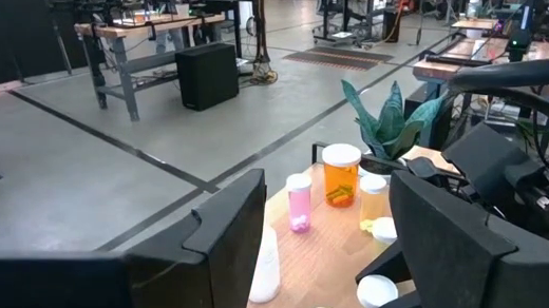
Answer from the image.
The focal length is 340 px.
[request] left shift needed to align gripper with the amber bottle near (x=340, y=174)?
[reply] No
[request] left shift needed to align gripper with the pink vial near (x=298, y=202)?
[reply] Yes
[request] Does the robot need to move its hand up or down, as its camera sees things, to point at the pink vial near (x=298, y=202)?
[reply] Down, in its own frame.
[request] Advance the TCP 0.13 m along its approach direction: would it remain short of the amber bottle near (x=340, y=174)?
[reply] Yes
